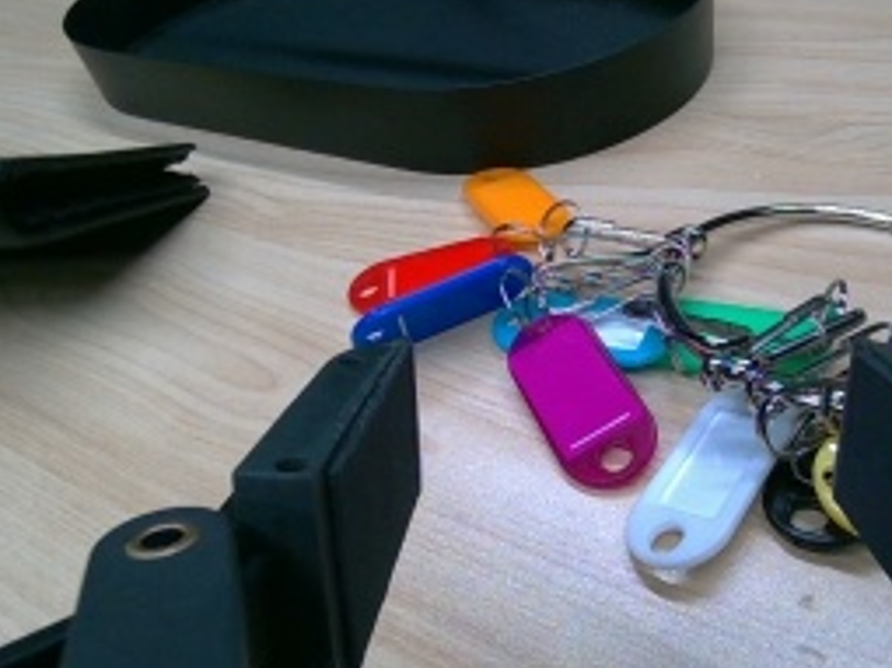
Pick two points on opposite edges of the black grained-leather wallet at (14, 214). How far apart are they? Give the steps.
Real size ≈ 2.2 cm
Endpoints: (11, 160), (17, 247)
Apparent size = √((17 - 11)² + (247 - 160)²) = 87 px
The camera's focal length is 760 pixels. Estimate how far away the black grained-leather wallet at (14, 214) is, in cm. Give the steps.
Distance = focal length · real size / apparent size = 760 · 2.2 / 87 = 19.2 cm
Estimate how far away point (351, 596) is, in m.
0.072
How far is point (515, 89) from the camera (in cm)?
22.4
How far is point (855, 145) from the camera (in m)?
0.230
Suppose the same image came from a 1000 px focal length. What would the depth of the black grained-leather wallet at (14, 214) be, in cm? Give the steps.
Distance = focal length · real size / apparent size = 1000 · 2.2 / 87 = 25.3 cm
